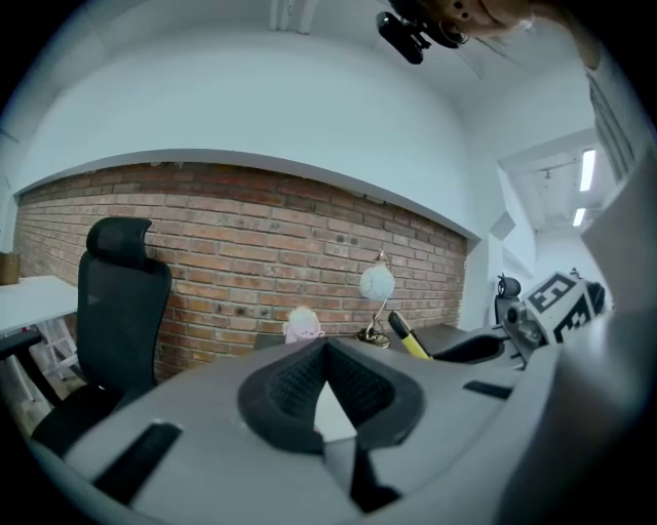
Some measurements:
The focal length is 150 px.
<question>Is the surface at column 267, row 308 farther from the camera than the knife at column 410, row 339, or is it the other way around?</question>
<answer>The surface at column 267, row 308.</answer>
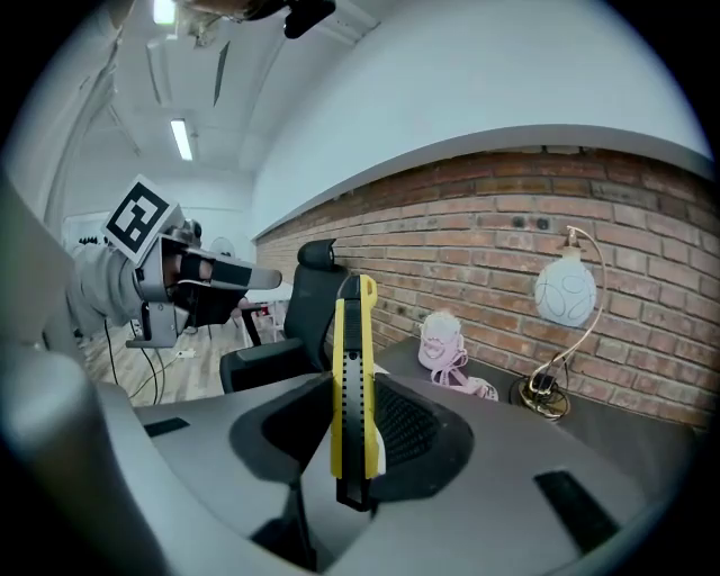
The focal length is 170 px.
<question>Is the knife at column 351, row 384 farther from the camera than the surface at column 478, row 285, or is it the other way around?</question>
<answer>The surface at column 478, row 285.</answer>
